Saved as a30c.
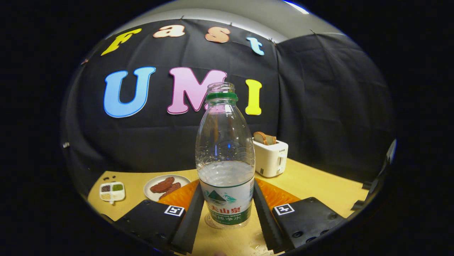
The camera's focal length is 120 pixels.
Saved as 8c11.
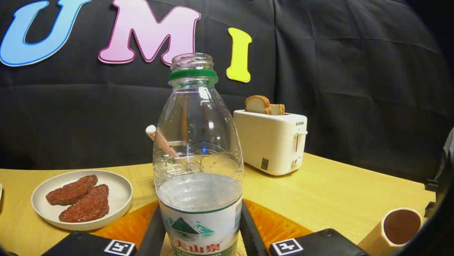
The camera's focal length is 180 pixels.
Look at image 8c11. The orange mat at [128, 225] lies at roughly 8.6 cm from the camera.
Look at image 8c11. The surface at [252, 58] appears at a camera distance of 82.7 cm.
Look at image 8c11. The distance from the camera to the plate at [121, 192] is 27.5 cm.
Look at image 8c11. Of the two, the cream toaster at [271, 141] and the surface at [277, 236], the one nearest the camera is the surface at [277, 236].
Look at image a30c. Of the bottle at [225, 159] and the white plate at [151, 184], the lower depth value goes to the bottle.
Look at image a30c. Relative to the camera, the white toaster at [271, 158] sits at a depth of 43.5 cm.
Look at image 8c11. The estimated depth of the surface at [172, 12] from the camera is 49.2 cm.
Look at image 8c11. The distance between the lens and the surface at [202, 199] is 9.4 cm.
